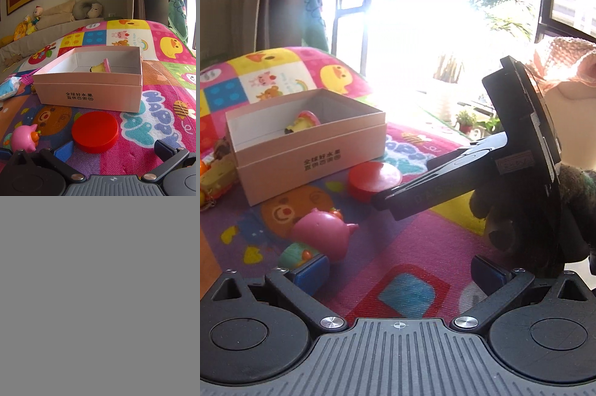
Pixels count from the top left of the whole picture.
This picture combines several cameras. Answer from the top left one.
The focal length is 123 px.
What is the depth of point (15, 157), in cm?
6.3
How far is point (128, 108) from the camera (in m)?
0.196
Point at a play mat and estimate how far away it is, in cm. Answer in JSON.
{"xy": [170, 131], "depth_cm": 16.6}
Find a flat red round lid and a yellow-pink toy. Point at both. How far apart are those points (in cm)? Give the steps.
Flat red round lid: at (95, 130), depth ≈ 15.6 cm
Yellow-pink toy: at (101, 67), depth ≈ 24.5 cm
Gap in the image plane ≈ 11.6 cm
Depth gap = 24.5 - 15.6 = 8.9 cm
Straight-line distance = sqrt(gap in the image plane^2 + depth gap^2) = sqrt(11.6^2 + 8.9^2) = 14.6 cm
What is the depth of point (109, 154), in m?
0.146
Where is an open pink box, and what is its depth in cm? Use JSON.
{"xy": [89, 97], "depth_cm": 19.4}
